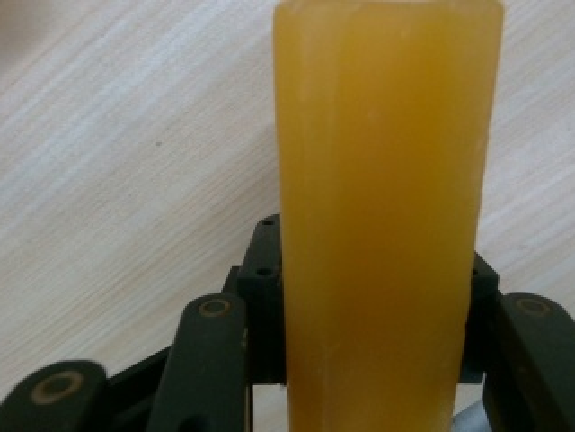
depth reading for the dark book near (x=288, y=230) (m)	No dark book visible
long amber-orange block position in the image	(x=387, y=206)
